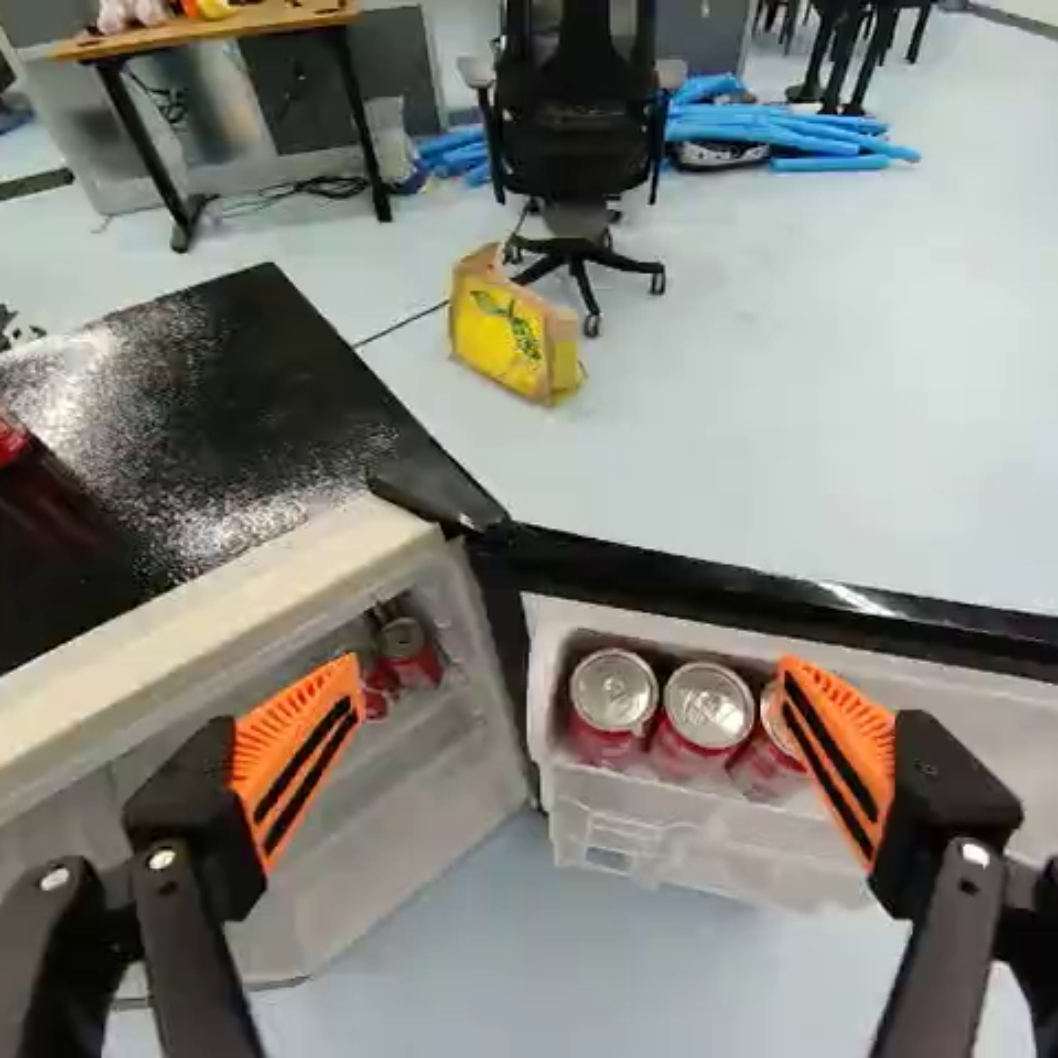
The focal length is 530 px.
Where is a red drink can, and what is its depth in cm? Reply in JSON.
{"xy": [706, 715], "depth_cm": 31.3}
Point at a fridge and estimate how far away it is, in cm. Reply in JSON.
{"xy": [20, 776], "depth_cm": 23.6}
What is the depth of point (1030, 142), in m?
2.94
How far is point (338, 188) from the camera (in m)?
2.52
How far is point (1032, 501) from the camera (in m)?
1.37
